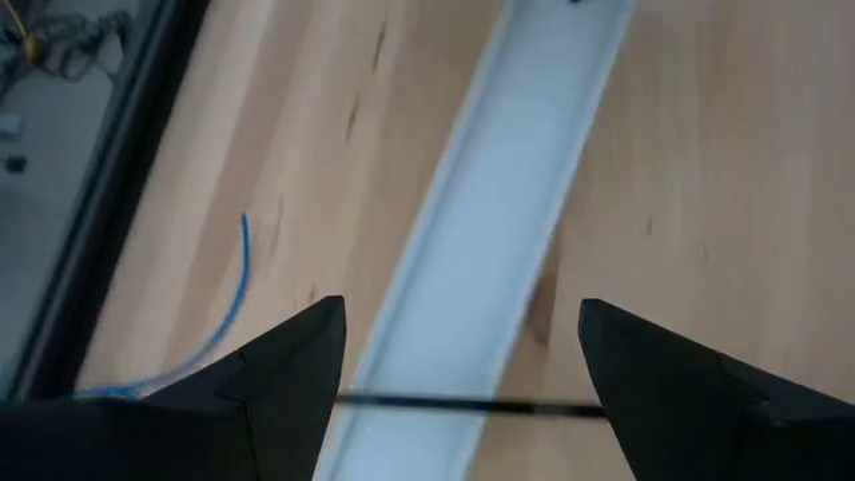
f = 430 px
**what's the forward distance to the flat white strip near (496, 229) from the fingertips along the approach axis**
0.072 meters

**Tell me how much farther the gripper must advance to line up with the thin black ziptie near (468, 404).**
0.034 meters

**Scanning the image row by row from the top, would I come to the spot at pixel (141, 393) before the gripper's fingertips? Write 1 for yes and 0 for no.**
0

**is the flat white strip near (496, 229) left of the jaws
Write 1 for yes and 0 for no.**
0

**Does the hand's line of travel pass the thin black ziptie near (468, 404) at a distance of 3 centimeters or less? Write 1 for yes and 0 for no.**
0

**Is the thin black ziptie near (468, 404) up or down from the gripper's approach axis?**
down

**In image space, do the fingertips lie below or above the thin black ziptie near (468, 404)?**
above

